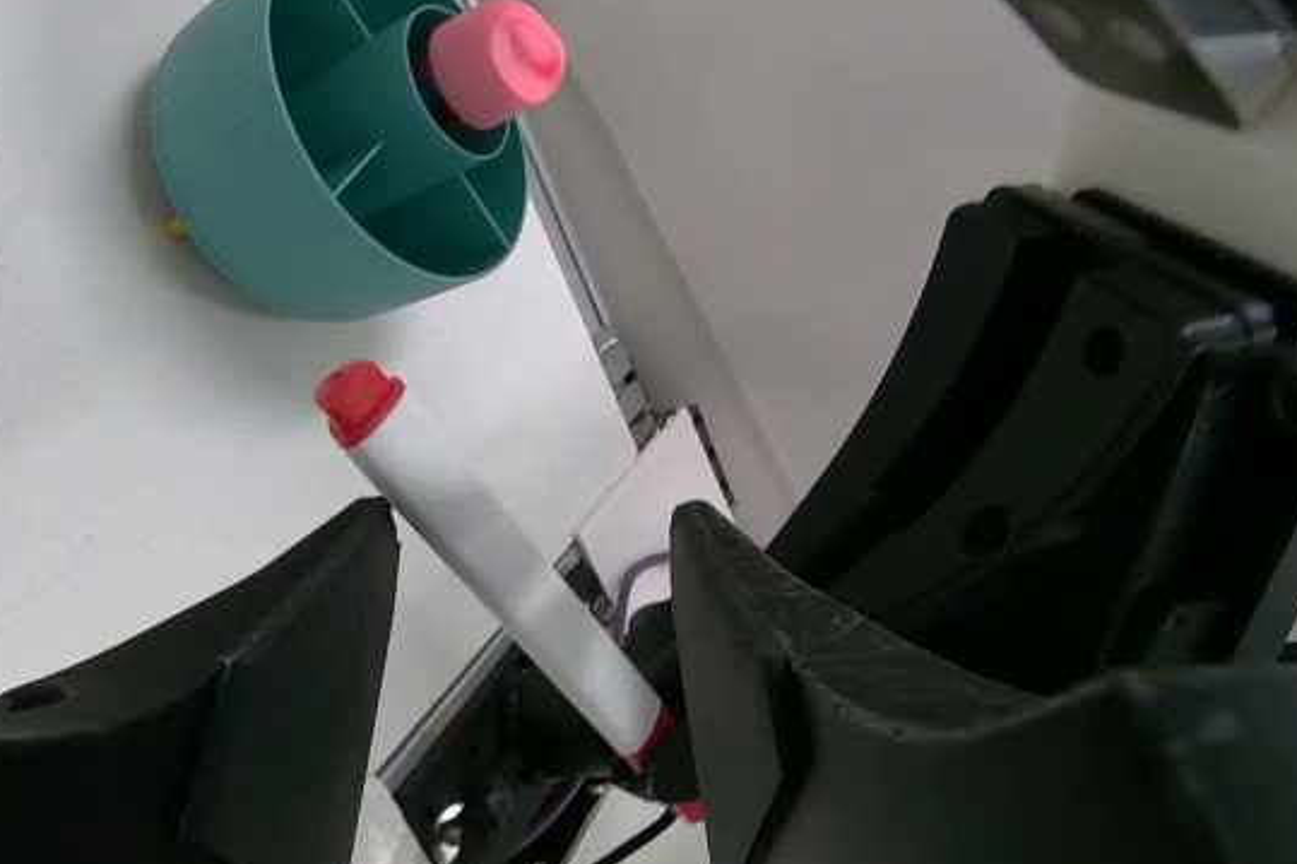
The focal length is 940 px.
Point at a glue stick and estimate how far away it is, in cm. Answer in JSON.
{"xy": [494, 56], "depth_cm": 33.8}
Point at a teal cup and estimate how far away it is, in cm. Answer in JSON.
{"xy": [333, 123], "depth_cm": 36.9}
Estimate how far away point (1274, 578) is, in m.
0.144
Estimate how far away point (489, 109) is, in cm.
35.6
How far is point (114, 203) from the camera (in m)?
0.369
